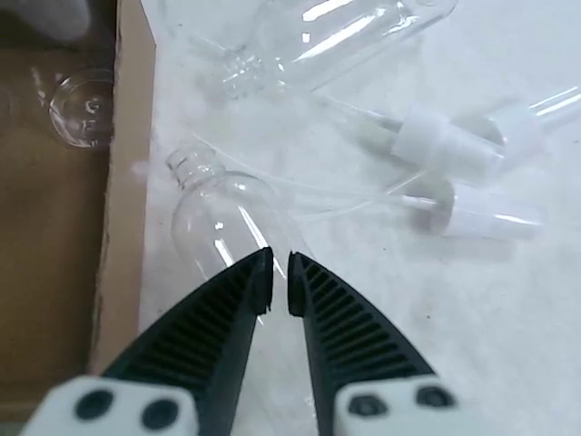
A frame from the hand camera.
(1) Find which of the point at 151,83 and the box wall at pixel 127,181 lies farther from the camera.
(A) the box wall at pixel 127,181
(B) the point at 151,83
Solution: (B)
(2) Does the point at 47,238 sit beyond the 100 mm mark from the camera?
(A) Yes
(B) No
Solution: (A)
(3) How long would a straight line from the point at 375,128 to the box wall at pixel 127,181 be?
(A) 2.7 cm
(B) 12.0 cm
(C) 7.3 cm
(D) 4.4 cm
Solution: (B)
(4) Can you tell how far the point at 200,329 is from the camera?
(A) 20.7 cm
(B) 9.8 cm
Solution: (B)
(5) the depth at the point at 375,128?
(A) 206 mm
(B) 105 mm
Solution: (A)
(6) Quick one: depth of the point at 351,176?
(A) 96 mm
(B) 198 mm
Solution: (B)
